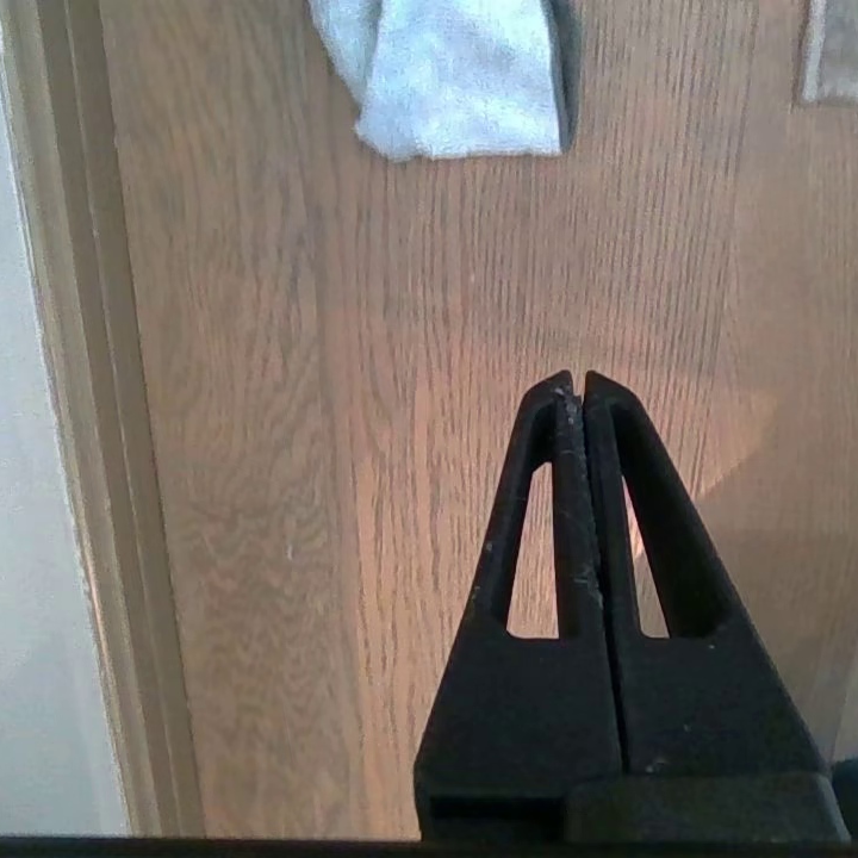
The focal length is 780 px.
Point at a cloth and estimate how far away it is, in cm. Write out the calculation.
Pixel: (451, 82)
Endpoints: (342, 81), (564, 81)
Size in pixels = 564 - 342 = 222 px
True size ≈ 11.9 cm
Depth = focal length × true size / size in pixels = 780 × 11.9 / 222 = 41.8 cm
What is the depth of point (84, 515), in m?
0.463
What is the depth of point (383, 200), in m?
0.468
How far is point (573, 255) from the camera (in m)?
0.477
